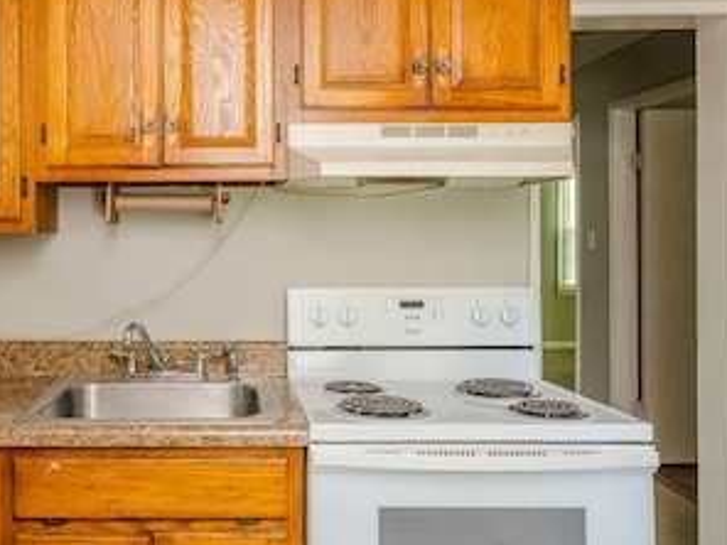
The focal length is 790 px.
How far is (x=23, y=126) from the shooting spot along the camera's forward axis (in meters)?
1.89

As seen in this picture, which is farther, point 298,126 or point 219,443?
point 298,126

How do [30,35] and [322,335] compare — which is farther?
[322,335]

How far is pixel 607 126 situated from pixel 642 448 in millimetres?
3511

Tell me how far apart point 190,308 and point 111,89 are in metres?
0.67

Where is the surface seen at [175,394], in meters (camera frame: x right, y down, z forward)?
(-0.52, 0.34, 2.13)

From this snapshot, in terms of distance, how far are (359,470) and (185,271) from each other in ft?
2.99

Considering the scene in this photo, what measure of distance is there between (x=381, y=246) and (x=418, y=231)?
118 millimetres

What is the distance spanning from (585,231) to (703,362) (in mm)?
2622

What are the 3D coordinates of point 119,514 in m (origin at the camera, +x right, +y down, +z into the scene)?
(-0.50, 0.50, 1.56)

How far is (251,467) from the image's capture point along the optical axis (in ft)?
5.32

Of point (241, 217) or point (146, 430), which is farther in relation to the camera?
point (241, 217)

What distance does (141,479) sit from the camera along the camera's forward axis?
157 centimetres

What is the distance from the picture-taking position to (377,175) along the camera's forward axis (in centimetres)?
195

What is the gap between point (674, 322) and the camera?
4.87 metres

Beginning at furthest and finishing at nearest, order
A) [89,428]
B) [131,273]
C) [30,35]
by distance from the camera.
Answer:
[131,273] → [30,35] → [89,428]

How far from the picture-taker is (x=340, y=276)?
2359 millimetres

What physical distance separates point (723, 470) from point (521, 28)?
1488 mm

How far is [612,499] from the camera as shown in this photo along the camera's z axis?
68.0 inches

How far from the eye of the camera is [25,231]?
1893mm

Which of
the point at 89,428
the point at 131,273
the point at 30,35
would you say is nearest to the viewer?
the point at 89,428

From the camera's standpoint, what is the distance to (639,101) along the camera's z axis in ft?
15.5

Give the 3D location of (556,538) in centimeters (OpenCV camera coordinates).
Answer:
(39, 55, 171)
